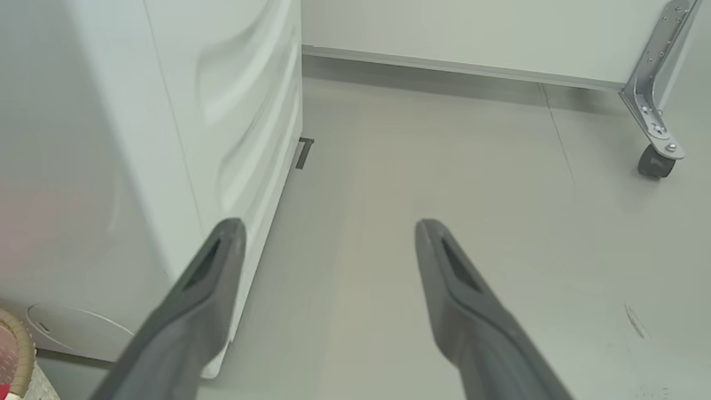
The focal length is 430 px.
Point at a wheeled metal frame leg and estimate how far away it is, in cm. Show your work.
Pixel: (665, 151)
Edge pixels: (652, 176), (656, 25)
Size in the image = √((656 - 652)² + (176 - 25)²) = 151 px
True size ≈ 24.5 cm
Distance from the camera = focal length × true size / size in the image = 430 × 24.5 / 151 = 69.8 cm
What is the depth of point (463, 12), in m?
0.714
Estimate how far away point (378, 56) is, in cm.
79.5
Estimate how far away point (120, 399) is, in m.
0.062
